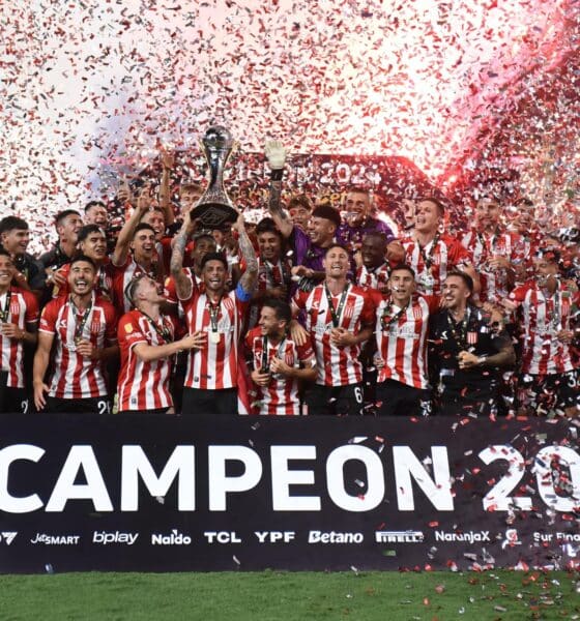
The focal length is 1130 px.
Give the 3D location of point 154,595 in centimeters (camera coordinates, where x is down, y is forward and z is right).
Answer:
(152, 604, -72)

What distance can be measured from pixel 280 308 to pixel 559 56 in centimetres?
624

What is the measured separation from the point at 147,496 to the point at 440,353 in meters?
2.86

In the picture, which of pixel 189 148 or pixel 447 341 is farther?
pixel 189 148

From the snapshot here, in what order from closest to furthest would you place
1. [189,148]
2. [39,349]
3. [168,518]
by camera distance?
1. [168,518]
2. [39,349]
3. [189,148]

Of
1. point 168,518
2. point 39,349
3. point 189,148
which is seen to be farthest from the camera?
point 189,148

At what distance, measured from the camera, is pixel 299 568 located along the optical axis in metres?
6.56

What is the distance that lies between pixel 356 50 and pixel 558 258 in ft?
13.4

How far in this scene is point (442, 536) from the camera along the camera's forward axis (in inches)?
266

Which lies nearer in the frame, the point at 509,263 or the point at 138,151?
the point at 509,263

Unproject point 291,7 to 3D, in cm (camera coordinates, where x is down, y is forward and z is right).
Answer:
(-335, 1248, 2)

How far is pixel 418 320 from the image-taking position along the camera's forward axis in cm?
857

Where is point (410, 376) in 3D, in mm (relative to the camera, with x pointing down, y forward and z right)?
(491, 8430, 900)

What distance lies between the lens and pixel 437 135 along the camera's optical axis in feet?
42.4

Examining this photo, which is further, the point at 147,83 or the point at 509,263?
the point at 147,83

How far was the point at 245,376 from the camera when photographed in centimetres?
823

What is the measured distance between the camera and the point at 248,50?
41.1 feet

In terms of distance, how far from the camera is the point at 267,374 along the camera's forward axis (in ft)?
26.6

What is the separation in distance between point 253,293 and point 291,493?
6.72 ft

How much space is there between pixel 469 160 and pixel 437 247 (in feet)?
13.5

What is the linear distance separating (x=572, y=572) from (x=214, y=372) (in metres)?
2.85

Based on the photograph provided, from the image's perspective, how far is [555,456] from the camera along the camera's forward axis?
712cm

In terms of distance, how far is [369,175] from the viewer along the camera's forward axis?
12.4m
